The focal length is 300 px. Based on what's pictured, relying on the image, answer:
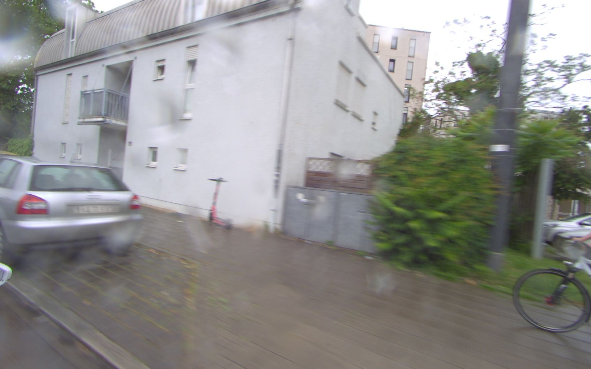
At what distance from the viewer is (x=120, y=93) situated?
43.2 ft

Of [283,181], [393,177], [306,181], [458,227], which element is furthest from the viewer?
[306,181]

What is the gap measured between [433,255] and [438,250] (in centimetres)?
16

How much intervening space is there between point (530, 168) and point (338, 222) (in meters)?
6.14

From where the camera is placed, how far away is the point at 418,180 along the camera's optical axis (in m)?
5.62

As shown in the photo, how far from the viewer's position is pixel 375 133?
12.8 m

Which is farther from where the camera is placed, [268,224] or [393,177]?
[268,224]

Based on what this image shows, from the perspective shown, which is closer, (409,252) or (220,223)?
(409,252)

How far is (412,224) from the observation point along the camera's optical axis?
5.23m

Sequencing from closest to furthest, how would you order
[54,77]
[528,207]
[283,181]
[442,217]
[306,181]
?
[442,217] → [283,181] → [306,181] → [528,207] → [54,77]

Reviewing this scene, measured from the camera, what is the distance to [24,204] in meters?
3.75

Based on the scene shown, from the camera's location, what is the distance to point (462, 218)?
5.24 m

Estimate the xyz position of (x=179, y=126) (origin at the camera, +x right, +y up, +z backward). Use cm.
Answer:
(-378, 206, -981)

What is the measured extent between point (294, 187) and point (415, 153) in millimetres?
2953

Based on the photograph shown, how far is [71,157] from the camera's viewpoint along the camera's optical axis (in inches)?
550

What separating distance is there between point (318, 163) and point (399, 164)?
10.9 feet

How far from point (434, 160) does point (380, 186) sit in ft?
5.47

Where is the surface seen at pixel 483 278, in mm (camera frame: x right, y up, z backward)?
(3197, -1414, -5214)

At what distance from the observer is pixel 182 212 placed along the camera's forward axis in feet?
31.6

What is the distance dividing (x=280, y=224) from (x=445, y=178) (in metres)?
3.92

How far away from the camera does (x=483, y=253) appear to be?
5620 mm

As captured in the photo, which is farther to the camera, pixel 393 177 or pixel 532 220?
pixel 532 220

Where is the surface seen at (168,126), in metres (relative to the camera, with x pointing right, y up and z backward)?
(-4.29, 2.13, -10.16)
